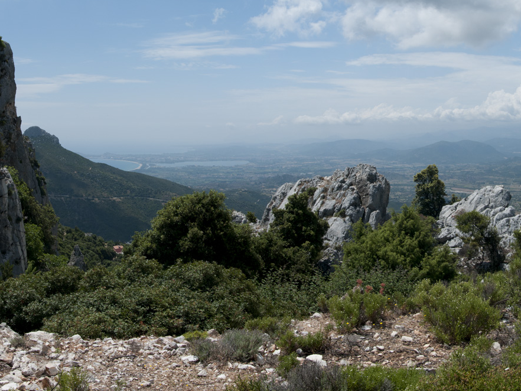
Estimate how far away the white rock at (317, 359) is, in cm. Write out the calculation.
Edge pixels: (307, 356), (326, 365)
True size ≈ 33.3 cm
Apparent size = sqrt((326 - 307)^2 + (365 - 356)^2) = 21 px
Focal length ≈ 400 px
Depth = focal length * true size / apparent size = 400 * 33.3 / 21 = 634.3 cm
